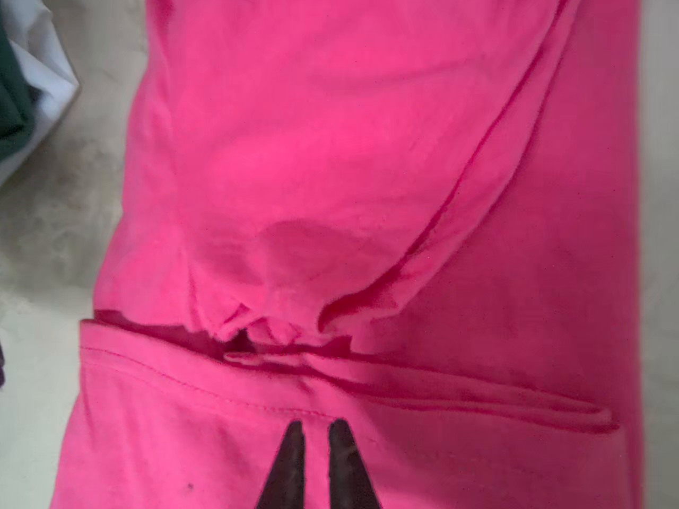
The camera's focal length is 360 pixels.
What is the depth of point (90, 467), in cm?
16.1
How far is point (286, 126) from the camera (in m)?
0.14
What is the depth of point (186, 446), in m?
0.14
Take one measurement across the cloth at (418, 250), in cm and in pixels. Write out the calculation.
Actual span ~ 21.5 cm
Endpoints: (109, 250), (636, 250)
Span in pixels = 636 - 109 = 527 px
